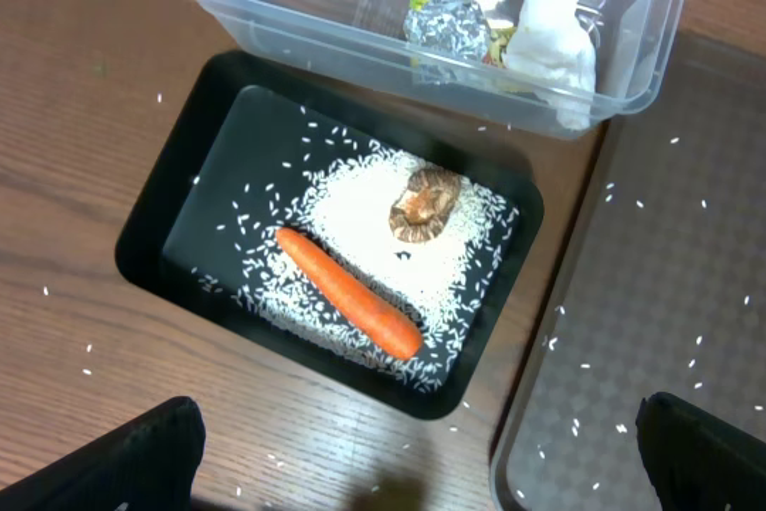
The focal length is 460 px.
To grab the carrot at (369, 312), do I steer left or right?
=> left
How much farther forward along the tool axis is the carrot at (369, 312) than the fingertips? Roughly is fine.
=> approx. 21 centimeters
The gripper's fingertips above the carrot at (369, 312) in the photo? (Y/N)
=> N
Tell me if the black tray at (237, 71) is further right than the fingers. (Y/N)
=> N
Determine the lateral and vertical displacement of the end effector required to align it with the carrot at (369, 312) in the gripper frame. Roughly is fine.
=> 4 centimeters to the left, 11 centimeters down
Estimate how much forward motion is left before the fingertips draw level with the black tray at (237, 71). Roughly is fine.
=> approx. 32 centimeters
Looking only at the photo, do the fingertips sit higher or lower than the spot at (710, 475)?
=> higher
